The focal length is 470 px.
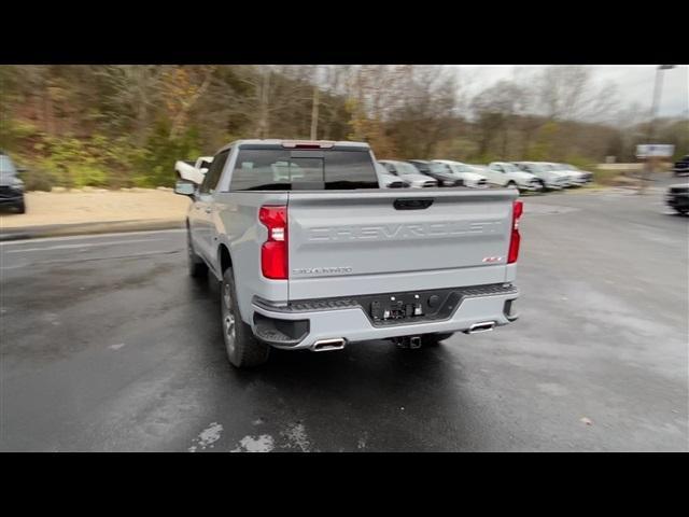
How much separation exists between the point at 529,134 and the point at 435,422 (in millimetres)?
40044

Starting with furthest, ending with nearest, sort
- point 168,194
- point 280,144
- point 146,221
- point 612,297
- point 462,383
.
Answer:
point 168,194 > point 146,221 > point 612,297 > point 280,144 > point 462,383

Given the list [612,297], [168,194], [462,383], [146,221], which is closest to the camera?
[462,383]

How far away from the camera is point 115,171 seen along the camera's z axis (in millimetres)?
21219

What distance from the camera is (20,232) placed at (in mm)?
11281

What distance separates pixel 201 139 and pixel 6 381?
72.5ft

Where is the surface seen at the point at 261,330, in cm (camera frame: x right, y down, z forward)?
(-57, 49, 316)

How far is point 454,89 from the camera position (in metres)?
33.5

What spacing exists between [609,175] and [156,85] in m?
32.5

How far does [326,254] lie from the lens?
3.07 metres

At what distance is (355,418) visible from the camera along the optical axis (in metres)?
3.35

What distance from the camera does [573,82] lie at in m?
39.5

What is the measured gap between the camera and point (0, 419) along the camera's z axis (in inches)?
127

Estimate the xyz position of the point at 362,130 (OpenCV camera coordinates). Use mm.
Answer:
(1095, -7867, 28750)

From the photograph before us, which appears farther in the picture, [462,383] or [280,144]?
[280,144]

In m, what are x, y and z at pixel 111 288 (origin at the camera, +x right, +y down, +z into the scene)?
(-3.34, 0.42, 6.68)

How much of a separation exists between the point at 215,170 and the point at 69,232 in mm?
8208

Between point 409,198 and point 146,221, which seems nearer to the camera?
point 409,198

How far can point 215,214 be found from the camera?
4539 mm

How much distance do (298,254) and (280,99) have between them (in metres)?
25.7

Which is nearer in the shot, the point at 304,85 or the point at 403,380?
the point at 403,380

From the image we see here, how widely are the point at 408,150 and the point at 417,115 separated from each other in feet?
8.11

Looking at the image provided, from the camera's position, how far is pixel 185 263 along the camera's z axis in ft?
27.4
